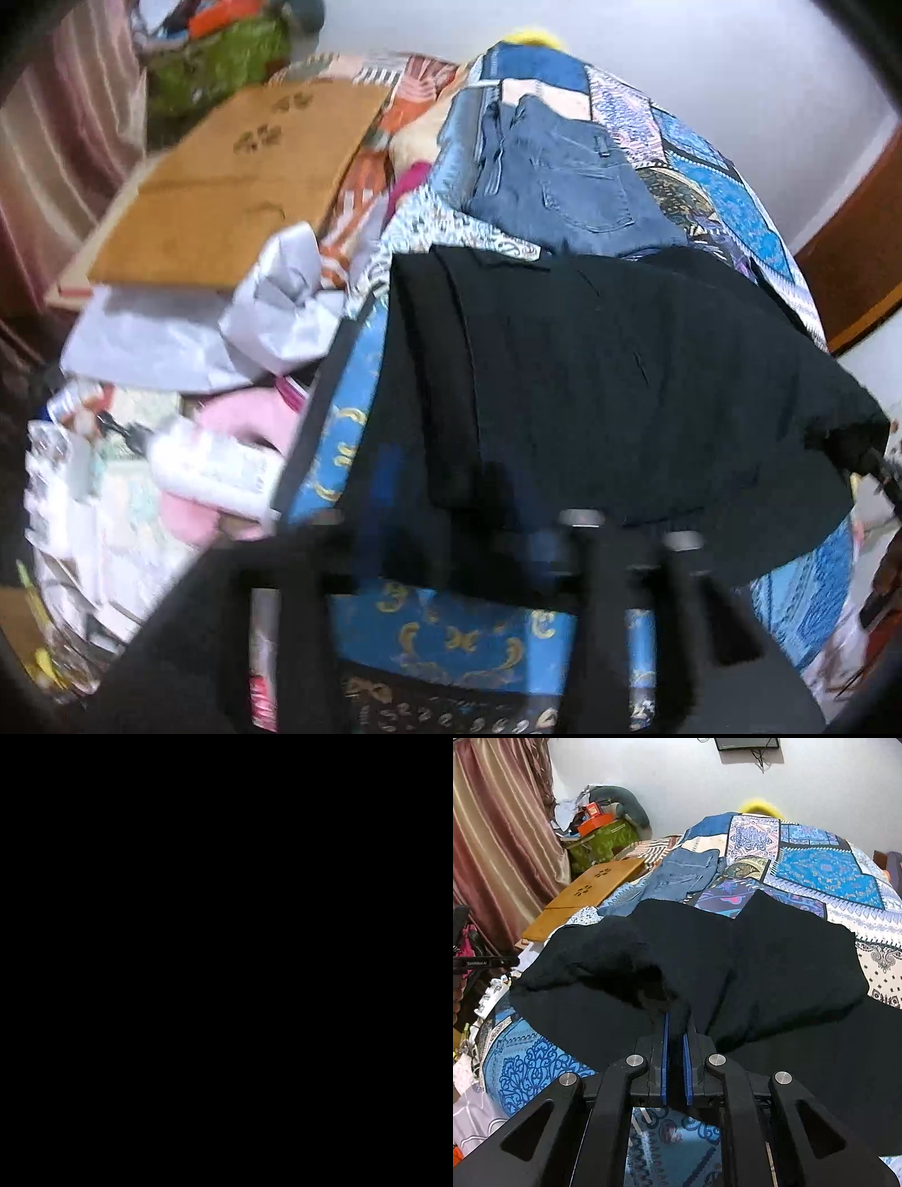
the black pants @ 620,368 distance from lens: 14.1 centimetres
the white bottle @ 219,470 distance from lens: 23.1 centimetres
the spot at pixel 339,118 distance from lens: 40.9 centimetres
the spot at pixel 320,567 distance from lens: 6.3 centimetres
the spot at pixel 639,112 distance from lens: 48.6 centimetres
